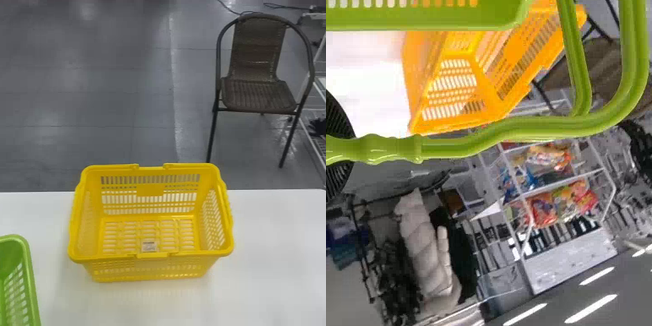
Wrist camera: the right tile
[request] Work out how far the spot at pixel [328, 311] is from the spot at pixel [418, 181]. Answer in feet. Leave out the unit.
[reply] 7.3
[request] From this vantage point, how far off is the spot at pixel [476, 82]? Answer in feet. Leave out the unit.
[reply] 2.7
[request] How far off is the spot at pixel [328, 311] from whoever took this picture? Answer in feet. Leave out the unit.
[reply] 14.1
